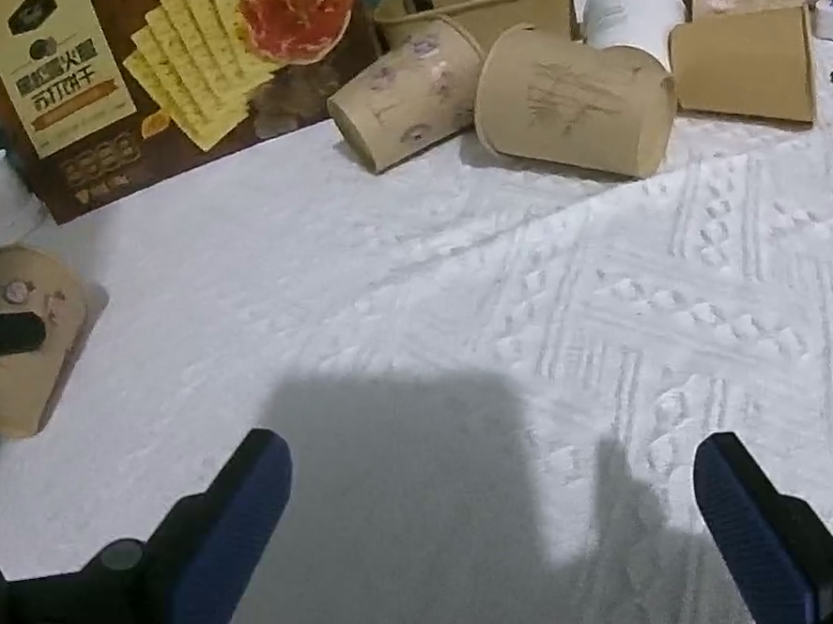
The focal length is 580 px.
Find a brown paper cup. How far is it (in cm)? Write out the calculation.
Location: (555, 99)
Opposite edges: (480, 83), (671, 121)
Span in the image = √((671 − 480)² + (121 − 83)²) = 195 px
Physical span ≈ 9.3 cm
Distance = focal length × physical span ÷ span in the image = 580 × 9.3 ÷ 195 = 27.7 cm
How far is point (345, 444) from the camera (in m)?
0.194
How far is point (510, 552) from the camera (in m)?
0.153
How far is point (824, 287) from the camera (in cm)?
19.9
